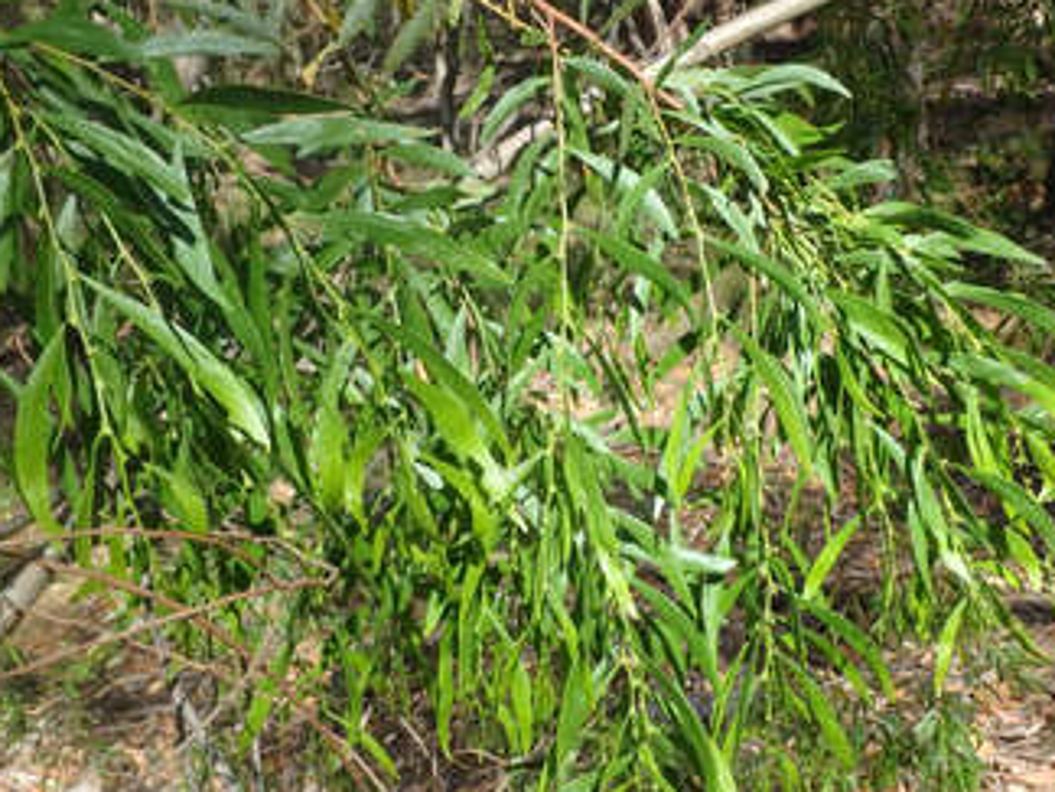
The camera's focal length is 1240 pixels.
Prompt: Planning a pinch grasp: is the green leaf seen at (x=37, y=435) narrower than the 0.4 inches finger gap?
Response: No.

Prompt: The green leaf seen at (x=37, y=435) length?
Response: Around 4.3 inches.

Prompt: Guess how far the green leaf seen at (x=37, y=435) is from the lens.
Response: Around 28.3 inches.

